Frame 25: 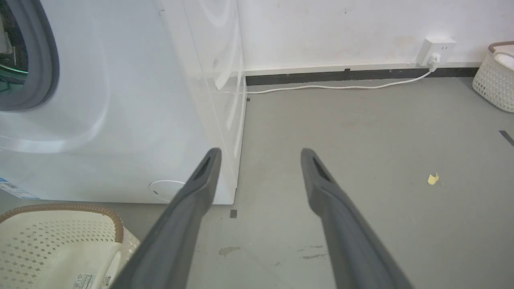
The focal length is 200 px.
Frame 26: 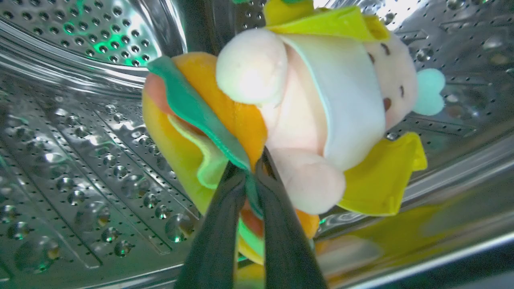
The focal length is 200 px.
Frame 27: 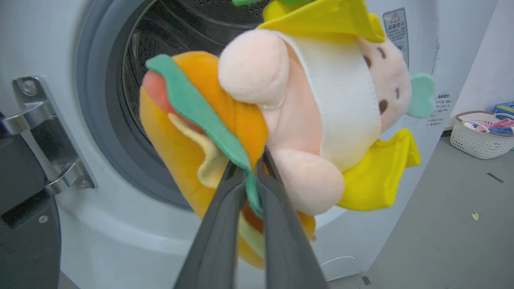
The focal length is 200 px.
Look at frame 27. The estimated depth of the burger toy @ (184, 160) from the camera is 4.2 in.
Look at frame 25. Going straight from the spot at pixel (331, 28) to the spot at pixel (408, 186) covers 20.7 in.
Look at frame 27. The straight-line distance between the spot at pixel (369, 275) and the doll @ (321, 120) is 24.3 in.
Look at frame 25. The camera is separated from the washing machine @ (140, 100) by 9.2 in.
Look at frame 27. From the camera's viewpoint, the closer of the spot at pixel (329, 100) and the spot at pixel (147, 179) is the spot at pixel (329, 100).
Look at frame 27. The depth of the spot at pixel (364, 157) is 4.5 in.
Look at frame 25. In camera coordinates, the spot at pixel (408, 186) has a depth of 19.1 in.
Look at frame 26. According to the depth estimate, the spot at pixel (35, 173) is 7.1 in from the camera.
